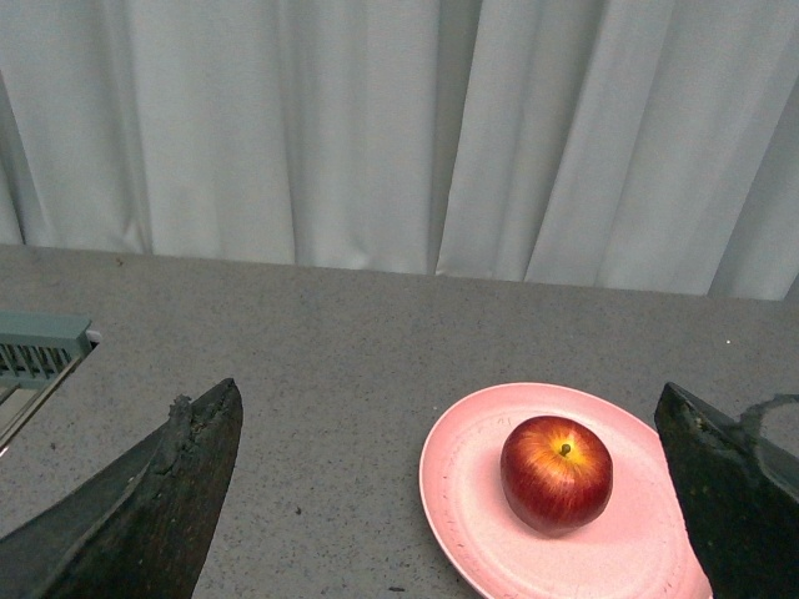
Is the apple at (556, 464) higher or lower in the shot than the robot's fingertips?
In the shot, the apple at (556, 464) appears lower than the robot's fingertips.
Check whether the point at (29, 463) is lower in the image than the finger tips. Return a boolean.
True.
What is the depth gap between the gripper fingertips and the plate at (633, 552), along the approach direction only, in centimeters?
Still 14.9 cm.
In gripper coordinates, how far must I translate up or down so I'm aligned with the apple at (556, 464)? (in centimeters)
It's 20.4 cm down in the gripper's frame.
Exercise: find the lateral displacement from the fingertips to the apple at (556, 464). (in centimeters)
It comes to 10.1 cm to the right.
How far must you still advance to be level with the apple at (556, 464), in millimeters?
Estimated 168 mm.
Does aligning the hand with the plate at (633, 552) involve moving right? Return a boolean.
True
